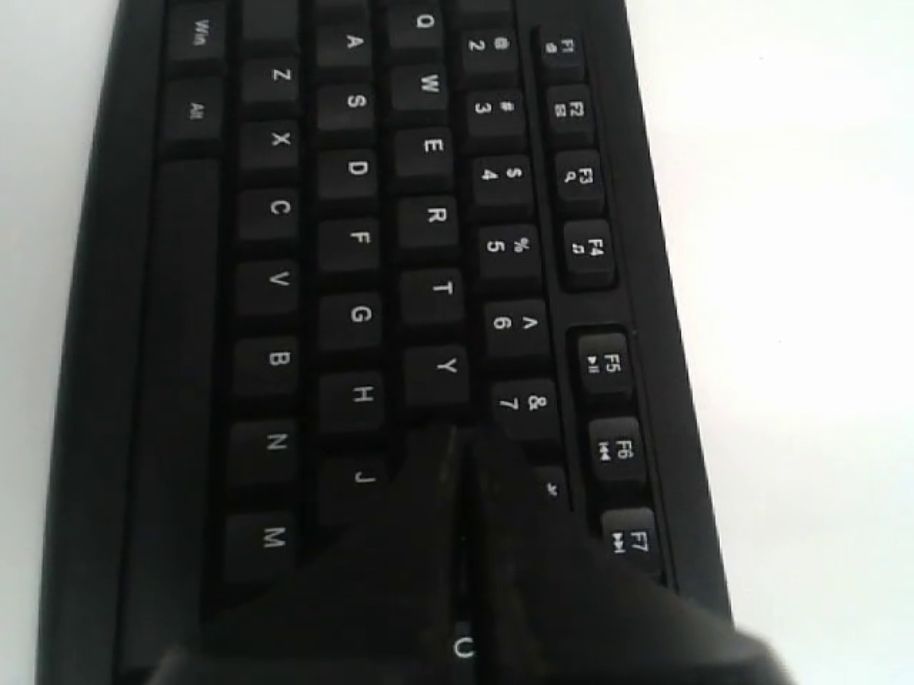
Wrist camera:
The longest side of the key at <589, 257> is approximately 16 mm.
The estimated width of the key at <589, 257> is 11 mm.
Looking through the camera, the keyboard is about 170 mm away.
